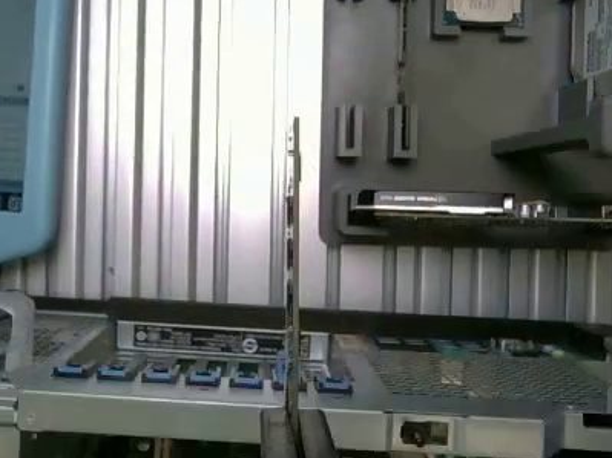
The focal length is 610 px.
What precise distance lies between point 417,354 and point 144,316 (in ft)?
0.59

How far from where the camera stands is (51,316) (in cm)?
39.9

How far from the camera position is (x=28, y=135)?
0.37m

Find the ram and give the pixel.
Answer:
(293, 270)

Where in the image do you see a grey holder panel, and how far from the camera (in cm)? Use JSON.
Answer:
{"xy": [368, 57], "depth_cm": 41.3}

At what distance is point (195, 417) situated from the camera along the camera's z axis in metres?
0.26

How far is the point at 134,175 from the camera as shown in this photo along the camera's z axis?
1.370 ft

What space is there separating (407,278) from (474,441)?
17.9cm

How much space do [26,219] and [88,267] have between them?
0.06 meters

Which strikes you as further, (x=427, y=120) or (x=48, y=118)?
(x=427, y=120)

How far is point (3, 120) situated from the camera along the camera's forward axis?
0.38m

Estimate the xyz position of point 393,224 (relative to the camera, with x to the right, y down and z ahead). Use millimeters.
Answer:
(53, -3, 377)

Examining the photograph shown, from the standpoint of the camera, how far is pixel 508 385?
316 millimetres

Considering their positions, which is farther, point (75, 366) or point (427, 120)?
point (427, 120)

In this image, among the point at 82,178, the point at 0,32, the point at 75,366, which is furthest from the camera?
the point at 82,178

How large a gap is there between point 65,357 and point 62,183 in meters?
0.16

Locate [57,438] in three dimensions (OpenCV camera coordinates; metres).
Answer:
(-0.129, 0.109, 0.306)

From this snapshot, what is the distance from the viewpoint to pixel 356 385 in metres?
0.30

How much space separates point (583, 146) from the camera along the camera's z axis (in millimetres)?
318
